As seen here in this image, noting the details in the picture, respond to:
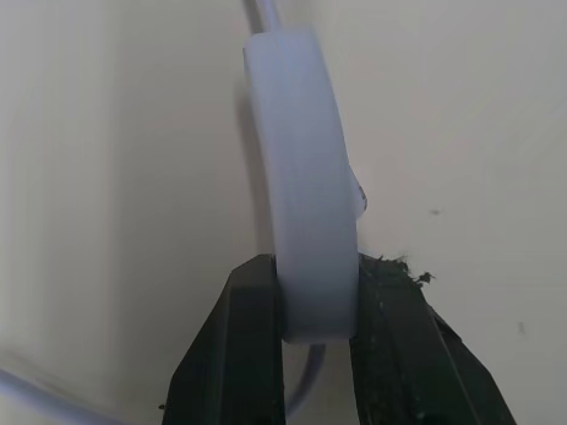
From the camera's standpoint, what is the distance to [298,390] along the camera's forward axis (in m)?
0.097

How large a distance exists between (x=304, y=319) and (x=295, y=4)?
7.8cm

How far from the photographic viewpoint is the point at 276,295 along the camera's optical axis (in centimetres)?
7.5

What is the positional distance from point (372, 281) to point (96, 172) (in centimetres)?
7.6

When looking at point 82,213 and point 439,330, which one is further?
point 82,213

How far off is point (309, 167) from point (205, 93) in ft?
0.164

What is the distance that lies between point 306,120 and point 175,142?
1.84 inches

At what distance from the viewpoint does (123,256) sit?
11.4 centimetres

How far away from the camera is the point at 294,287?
79 mm

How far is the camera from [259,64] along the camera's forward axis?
85 mm

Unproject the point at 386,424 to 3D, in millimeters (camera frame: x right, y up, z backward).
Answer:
(15, -31, -70)

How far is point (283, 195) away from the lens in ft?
0.259

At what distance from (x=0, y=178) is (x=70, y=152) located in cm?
1.9

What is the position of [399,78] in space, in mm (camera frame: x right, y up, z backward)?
(27, 31, -114)

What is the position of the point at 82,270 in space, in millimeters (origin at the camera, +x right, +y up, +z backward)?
(-48, -14, -114)

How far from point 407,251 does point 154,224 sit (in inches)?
2.30

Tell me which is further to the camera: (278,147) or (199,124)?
(199,124)

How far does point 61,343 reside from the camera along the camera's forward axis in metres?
0.112

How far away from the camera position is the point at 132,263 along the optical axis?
4.47 inches

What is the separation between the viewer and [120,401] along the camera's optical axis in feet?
0.355

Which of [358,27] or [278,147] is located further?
[358,27]
